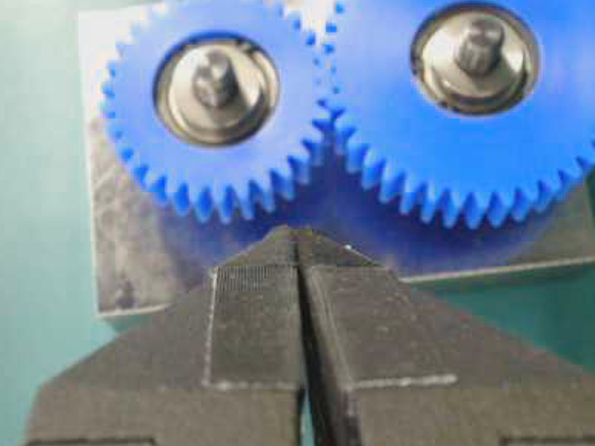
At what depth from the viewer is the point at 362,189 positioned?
0.307m

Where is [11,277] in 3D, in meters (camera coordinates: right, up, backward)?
(-0.093, -0.018, -0.327)

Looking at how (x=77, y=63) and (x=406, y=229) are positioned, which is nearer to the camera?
(x=406, y=229)

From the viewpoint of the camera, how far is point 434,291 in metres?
0.317

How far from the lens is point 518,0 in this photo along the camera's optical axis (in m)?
0.278

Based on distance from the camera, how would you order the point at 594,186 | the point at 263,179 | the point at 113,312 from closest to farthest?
the point at 263,179, the point at 113,312, the point at 594,186

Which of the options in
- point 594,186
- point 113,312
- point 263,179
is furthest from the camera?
point 594,186

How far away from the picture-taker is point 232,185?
265mm

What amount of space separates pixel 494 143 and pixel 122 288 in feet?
0.381

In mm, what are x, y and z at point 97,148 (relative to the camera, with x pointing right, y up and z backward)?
(-62, 23, -312)

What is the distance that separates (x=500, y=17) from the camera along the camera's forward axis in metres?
0.278

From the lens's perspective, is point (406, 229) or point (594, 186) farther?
point (594, 186)

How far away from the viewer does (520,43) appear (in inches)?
10.85

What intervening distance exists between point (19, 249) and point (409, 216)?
0.128 m

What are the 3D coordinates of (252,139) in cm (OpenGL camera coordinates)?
(-1.2, 2.2, -26.8)

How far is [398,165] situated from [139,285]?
8.8 cm

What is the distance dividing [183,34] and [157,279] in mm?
73

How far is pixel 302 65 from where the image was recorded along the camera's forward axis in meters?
0.275

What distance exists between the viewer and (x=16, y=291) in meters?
0.325

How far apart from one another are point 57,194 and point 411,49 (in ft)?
0.427

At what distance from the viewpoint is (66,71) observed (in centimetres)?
34.6

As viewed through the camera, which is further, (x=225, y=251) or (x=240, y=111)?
(x=225, y=251)

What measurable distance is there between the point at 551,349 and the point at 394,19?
11.7 centimetres
